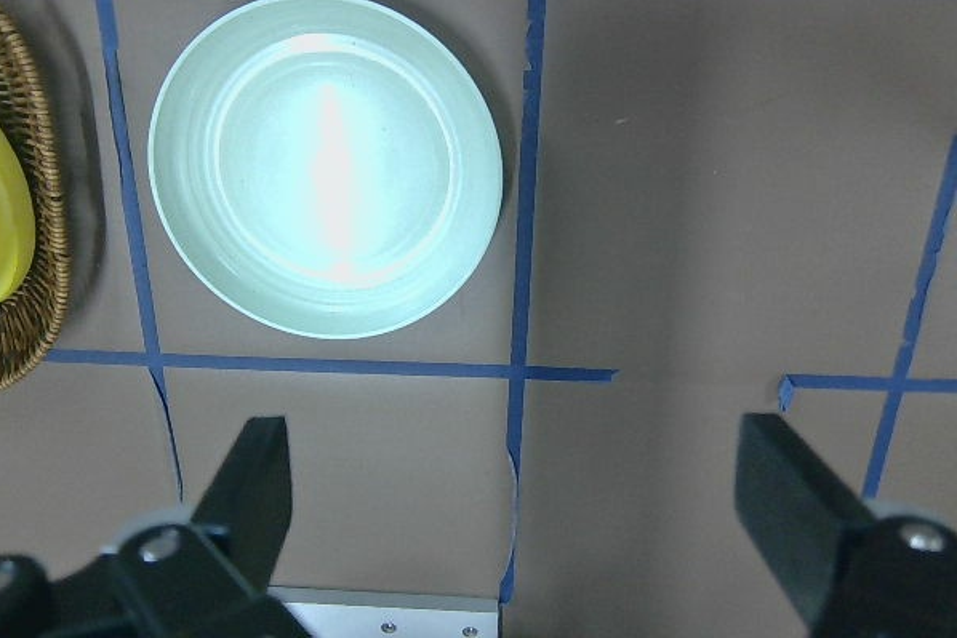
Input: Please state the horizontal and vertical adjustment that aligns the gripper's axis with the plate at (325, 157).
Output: 0.093 metres to the left / 0.036 metres up.
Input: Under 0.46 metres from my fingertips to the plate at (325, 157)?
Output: Yes.
